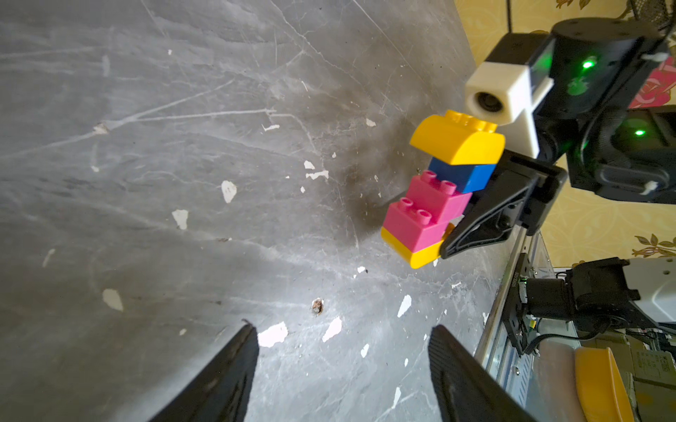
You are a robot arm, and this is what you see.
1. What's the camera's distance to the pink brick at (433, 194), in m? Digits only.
0.16
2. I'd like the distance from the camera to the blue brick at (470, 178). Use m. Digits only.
0.16
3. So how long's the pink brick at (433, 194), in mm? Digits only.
44
